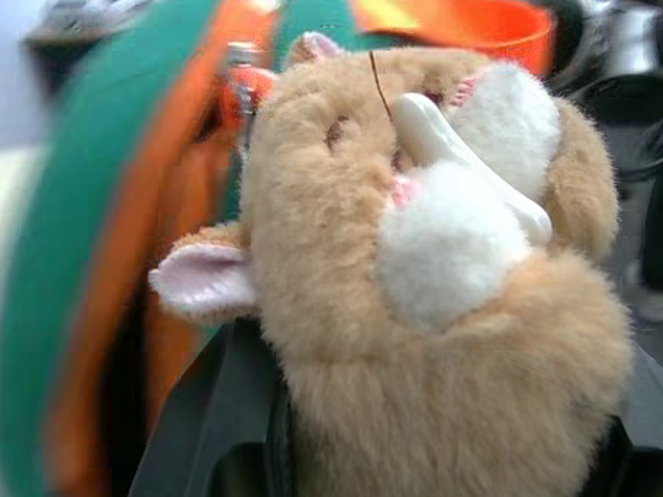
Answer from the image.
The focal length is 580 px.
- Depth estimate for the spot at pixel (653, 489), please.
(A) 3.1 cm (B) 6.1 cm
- B
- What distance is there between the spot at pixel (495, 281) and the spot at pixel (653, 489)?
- 2.9 cm
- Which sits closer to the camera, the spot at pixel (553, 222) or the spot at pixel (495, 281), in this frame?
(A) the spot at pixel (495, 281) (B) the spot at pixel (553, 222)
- A
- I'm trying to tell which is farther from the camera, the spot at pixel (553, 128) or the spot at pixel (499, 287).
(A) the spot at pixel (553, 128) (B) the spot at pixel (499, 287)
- A
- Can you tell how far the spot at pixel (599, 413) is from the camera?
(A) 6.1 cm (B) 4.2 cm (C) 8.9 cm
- A
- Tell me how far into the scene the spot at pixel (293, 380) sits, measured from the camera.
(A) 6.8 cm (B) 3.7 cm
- A
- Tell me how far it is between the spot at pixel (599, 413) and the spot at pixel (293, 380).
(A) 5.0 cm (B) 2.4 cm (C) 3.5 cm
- C
